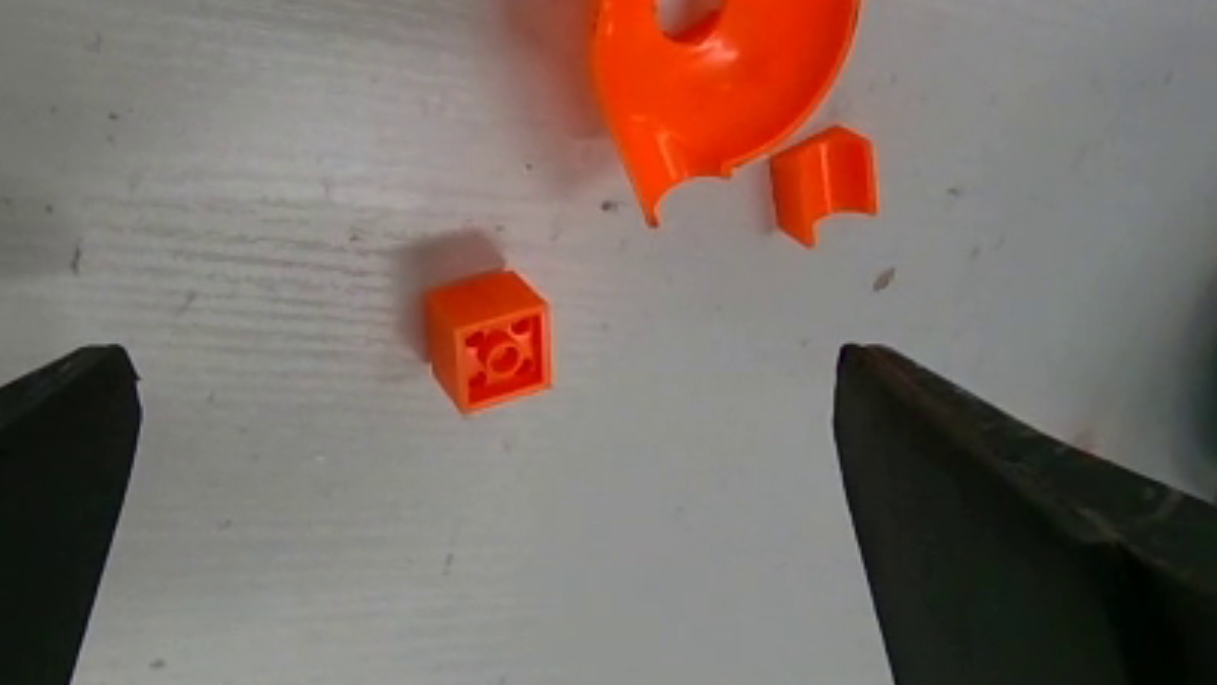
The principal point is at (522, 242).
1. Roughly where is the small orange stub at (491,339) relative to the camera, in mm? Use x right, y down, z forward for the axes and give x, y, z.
(-5, 15, 185)
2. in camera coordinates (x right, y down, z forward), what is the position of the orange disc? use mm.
(28, -22, 181)
